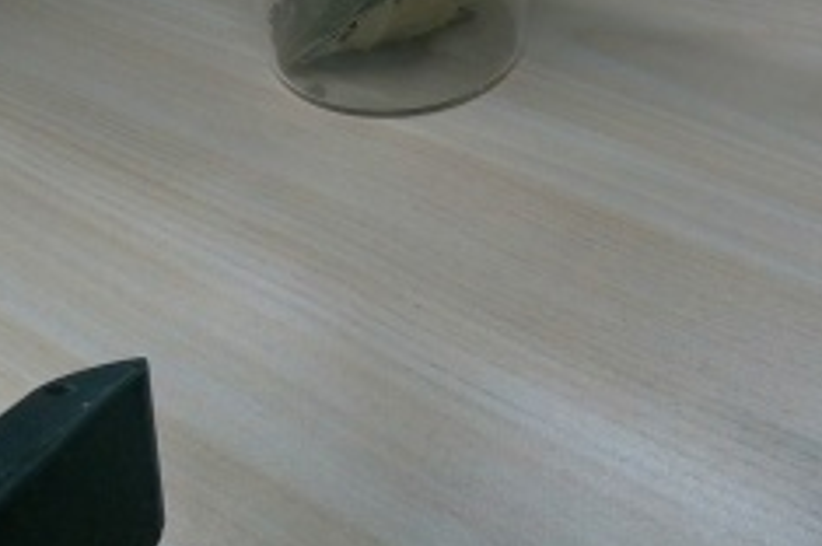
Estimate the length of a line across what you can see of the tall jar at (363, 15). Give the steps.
Real size ≈ 6.0 cm
Opposite edges: (260, 15), (522, 15)
Apparent size = 522 - 260 = 262 px
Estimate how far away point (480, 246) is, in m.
0.15
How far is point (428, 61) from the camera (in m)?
0.17
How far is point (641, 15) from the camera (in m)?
0.20
